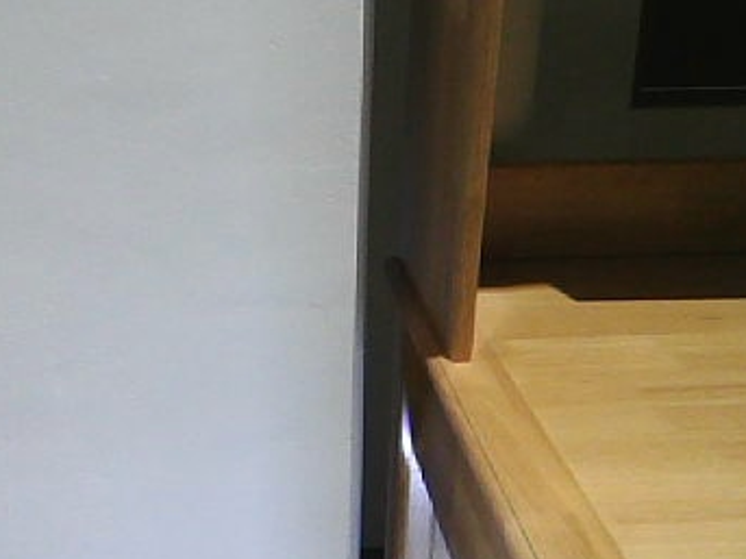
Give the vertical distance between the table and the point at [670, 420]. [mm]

0 millimeters

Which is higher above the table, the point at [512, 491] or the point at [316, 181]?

the point at [316, 181]

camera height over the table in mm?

289 millimeters

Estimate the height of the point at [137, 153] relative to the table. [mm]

142 millimeters

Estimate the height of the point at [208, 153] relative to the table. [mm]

141 millimeters

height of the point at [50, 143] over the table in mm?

150 millimeters

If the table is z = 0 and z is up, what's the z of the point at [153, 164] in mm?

135 millimeters

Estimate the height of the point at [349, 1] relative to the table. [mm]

229 millimeters

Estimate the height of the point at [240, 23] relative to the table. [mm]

218 millimeters

